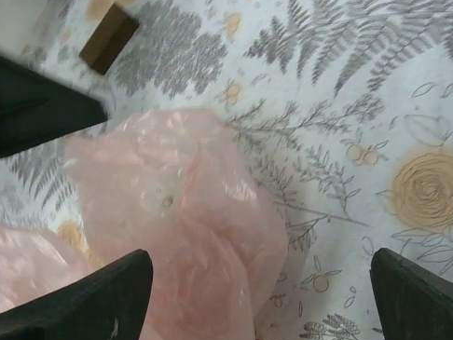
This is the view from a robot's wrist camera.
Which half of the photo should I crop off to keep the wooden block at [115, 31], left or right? Right.
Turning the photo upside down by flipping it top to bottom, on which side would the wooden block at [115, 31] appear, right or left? Left.
